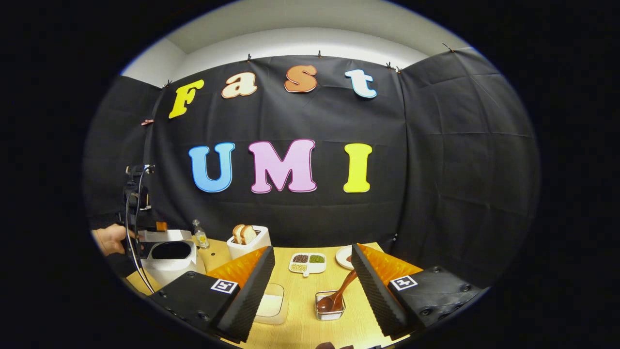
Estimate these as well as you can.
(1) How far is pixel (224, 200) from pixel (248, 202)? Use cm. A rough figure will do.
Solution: 16 centimetres
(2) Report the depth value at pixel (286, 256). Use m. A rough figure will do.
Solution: 0.67 metres
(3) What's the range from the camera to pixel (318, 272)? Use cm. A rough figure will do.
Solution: 53 centimetres
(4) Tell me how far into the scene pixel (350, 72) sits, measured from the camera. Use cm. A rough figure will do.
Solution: 78 centimetres
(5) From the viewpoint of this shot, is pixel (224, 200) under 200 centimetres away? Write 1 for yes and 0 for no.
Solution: 1
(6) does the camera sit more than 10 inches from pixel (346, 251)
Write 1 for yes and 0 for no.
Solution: 1
